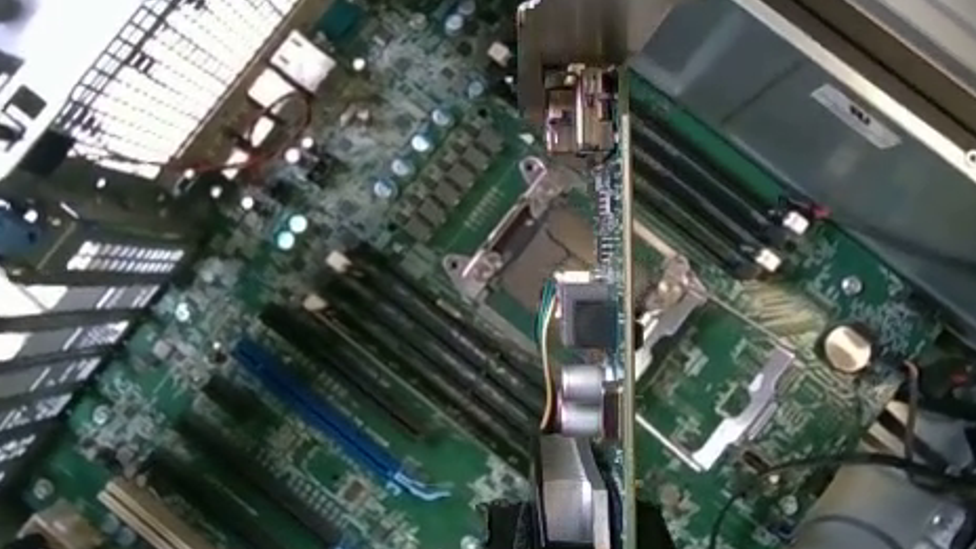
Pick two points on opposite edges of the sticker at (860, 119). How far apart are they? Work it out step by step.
Real size ≈ 3.0 cm
Edge pixels: (819, 88), (894, 145)
Size in the image = √((894 - 819)² + (145 - 88)²) = 94 px
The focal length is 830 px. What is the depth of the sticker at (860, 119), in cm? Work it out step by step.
Depth = focal length × real size / size in the image = 830 × 3.0 / 94 = 26.5 cm
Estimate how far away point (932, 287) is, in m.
0.35
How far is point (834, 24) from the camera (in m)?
0.22
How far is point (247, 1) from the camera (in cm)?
30.8
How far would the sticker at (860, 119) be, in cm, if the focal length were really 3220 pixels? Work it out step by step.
Depth = focal length × real size / size in the image = 3220 × 3.0 / 94 = 102.8 cm
